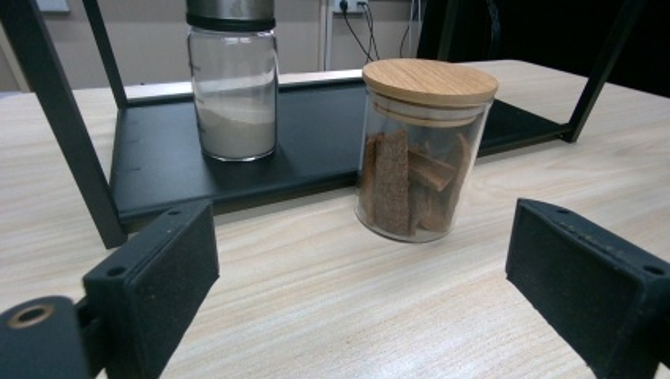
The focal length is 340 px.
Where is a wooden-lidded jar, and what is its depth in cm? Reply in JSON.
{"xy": [429, 95], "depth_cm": 14.9}
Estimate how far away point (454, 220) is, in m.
0.204
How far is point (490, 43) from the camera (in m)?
1.368
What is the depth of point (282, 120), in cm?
31.6
